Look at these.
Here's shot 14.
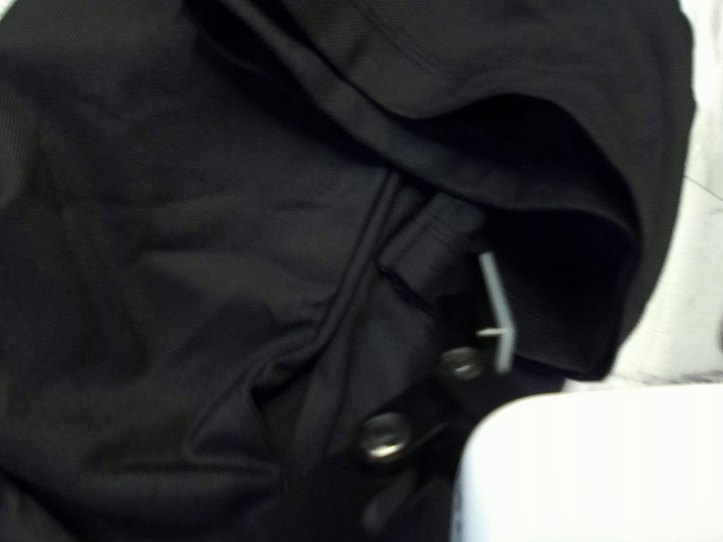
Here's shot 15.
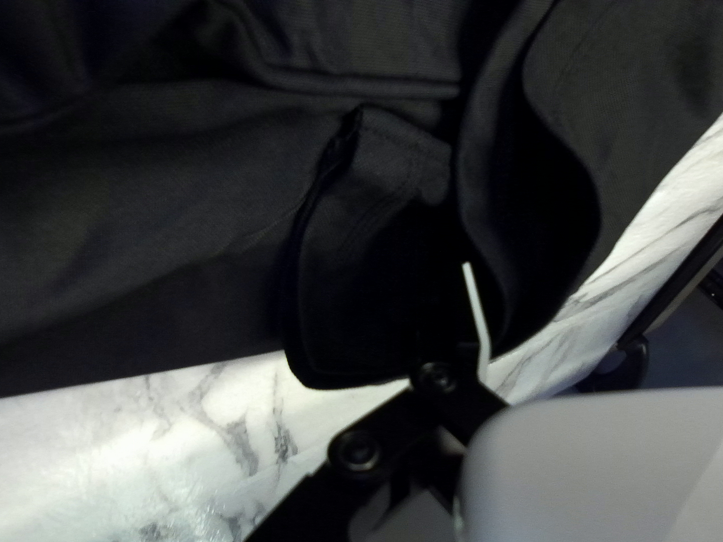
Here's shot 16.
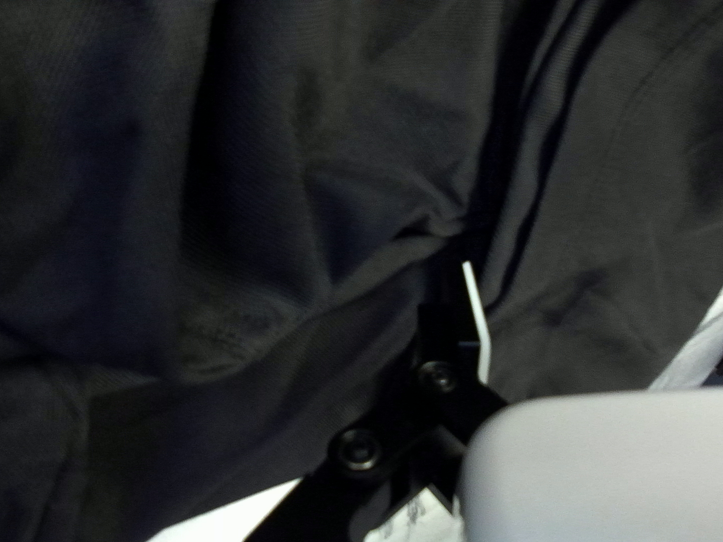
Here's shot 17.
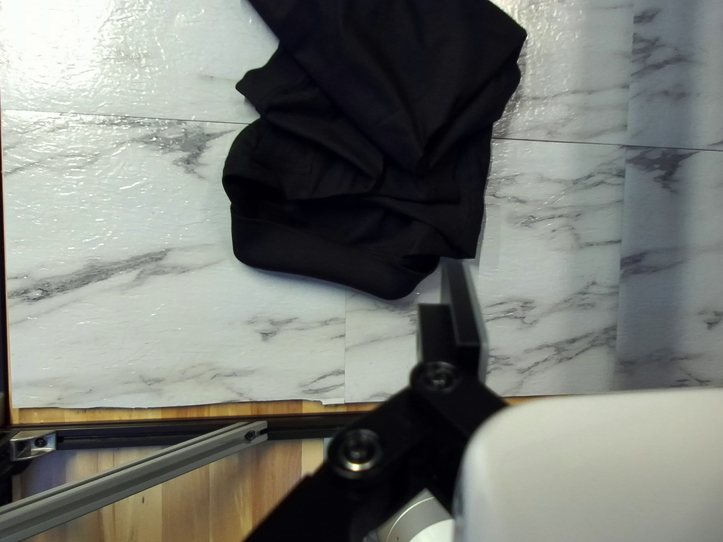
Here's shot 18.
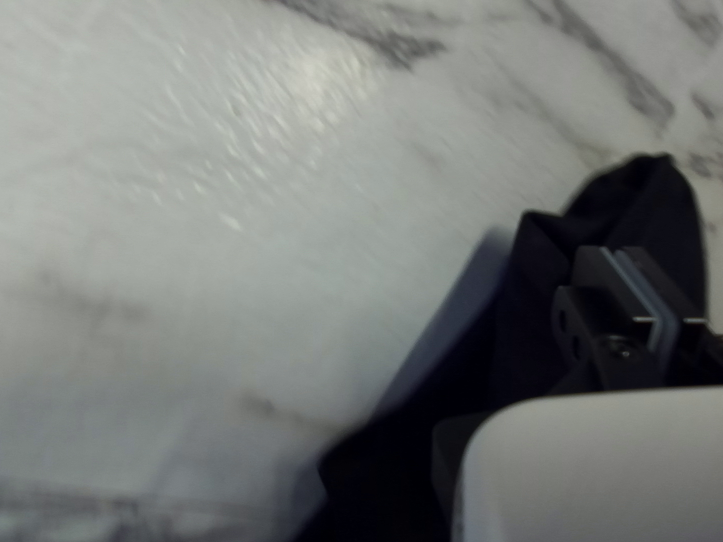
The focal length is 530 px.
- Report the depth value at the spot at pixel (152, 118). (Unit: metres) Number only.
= 0.133
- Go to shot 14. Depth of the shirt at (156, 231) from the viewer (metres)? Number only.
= 0.152
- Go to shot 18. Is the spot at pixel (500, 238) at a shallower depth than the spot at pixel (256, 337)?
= nope
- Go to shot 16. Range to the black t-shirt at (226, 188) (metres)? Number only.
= 0.091
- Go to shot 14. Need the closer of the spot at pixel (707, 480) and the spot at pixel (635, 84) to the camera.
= spot at pixel (707, 480)
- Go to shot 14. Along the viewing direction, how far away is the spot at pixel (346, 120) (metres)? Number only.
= 0.164
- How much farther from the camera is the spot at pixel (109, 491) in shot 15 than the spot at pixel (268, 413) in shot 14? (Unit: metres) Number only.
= 0.078
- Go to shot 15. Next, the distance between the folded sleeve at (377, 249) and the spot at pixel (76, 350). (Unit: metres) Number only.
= 0.094
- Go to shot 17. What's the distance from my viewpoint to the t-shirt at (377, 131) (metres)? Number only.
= 0.496
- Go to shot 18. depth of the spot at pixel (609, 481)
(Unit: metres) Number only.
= 0.063
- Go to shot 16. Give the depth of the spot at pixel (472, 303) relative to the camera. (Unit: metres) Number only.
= 0.119
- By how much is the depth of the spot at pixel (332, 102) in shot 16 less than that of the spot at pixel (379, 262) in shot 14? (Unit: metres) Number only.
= 0.077
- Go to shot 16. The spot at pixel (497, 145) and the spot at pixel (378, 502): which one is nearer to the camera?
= spot at pixel (378, 502)
